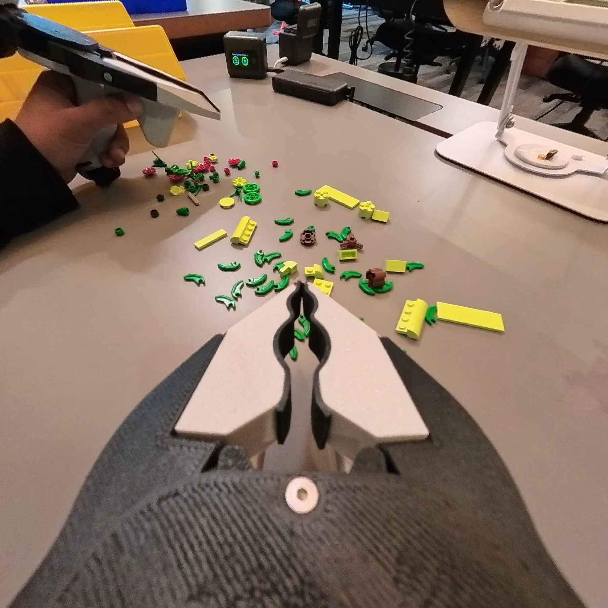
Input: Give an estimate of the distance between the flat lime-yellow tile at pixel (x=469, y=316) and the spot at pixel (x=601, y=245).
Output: Somewhere around 7.4 inches.
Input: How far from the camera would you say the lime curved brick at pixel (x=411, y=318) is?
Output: About 8.1 inches from the camera.
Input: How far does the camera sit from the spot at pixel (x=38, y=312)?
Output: I'd estimate 8.1 inches.
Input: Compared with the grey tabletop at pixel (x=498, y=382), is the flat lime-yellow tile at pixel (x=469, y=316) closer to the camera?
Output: nope
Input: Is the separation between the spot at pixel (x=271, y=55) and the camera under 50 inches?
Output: yep
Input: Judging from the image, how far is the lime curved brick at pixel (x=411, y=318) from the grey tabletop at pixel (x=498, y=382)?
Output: Just about 2.7 inches.
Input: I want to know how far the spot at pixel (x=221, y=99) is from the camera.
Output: Roughly 18.9 inches.
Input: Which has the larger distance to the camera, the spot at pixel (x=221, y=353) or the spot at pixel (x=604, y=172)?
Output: The spot at pixel (x=604, y=172) is the more distant one.
